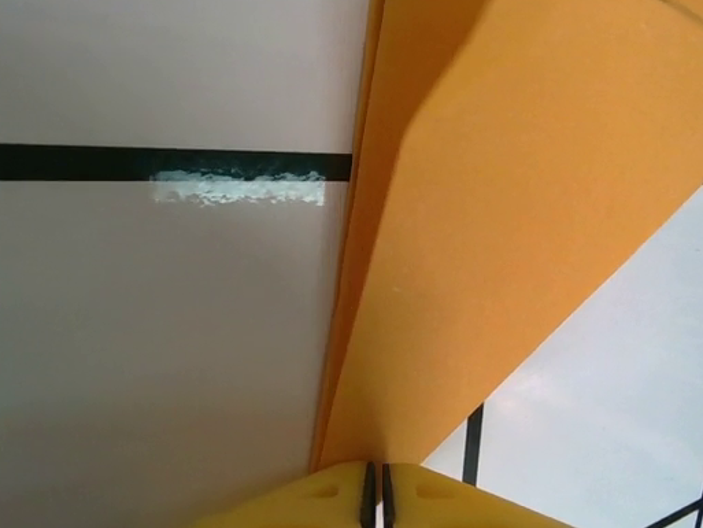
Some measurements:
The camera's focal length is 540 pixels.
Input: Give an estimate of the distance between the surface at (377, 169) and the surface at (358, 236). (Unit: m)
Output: The vector from the surface at (377, 169) to the surface at (358, 236) has a length of 0.011 meters.
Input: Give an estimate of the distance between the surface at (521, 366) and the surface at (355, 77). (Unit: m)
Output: The vector from the surface at (521, 366) to the surface at (355, 77) has a length of 0.066 meters.
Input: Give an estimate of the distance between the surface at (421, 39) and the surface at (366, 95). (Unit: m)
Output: The vector from the surface at (421, 39) to the surface at (366, 95) has a length of 0.012 meters.
